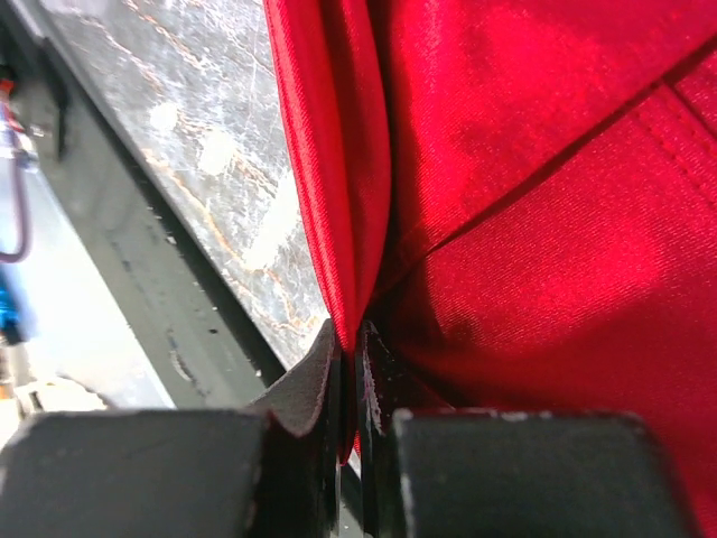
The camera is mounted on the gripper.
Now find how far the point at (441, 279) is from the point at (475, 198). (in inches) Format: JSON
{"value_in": 1.0}

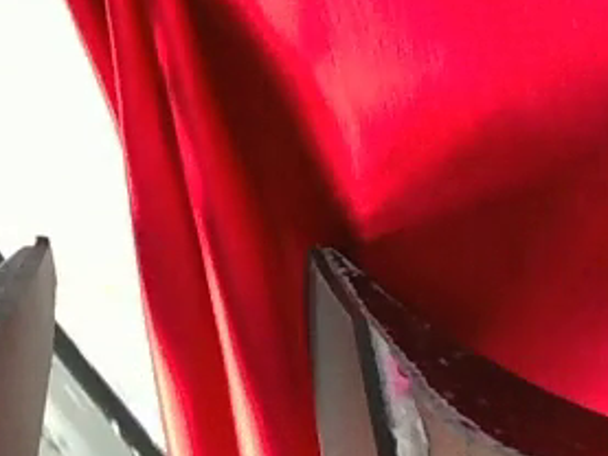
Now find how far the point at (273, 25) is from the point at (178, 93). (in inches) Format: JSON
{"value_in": 0.8}

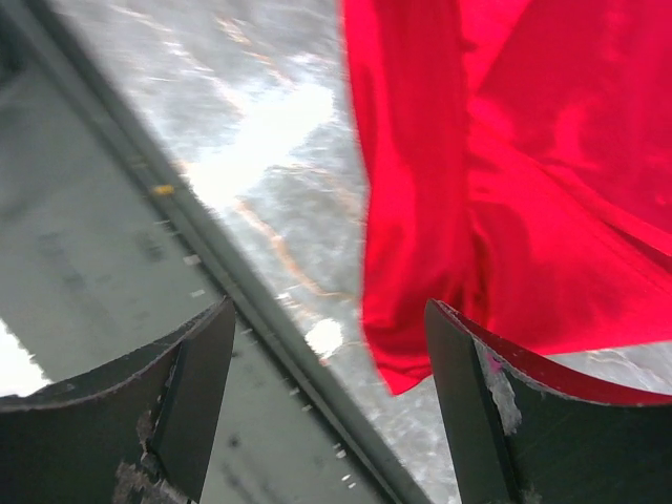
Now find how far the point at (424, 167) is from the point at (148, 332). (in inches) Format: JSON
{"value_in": 6.7}

